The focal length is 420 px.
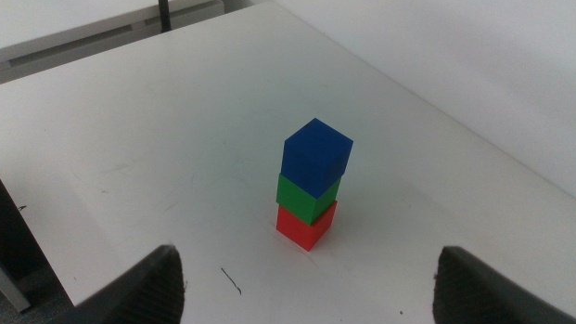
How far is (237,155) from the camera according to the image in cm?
58.9

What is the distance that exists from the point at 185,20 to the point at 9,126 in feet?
1.61

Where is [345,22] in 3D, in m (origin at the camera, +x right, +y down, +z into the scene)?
(0.110, -0.267, 0.808)

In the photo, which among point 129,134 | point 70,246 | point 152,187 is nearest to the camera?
point 70,246

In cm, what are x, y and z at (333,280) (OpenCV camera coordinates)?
(5.1, 13.4, 47.3)

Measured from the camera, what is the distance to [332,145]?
418mm

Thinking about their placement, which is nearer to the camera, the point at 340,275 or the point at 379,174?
the point at 340,275

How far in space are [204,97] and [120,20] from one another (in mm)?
299

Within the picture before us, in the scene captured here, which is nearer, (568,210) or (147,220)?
(147,220)

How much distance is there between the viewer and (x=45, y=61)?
756mm

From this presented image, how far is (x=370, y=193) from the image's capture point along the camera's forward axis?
0.57 metres

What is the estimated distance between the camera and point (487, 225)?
1.836ft

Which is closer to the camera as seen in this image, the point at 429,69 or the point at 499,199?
the point at 499,199

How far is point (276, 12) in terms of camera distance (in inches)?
35.26

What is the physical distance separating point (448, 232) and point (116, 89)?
0.53m

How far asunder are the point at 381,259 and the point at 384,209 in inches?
3.07

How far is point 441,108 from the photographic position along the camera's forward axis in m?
0.73

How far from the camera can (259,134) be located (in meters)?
0.62

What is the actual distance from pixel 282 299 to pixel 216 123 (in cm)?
29.2

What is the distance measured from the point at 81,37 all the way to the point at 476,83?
27.35 inches

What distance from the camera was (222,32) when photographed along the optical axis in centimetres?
81.3

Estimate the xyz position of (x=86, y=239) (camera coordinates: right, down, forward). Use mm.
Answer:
(-227, 88, 471)

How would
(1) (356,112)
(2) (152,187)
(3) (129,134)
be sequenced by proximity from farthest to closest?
(1) (356,112)
(3) (129,134)
(2) (152,187)
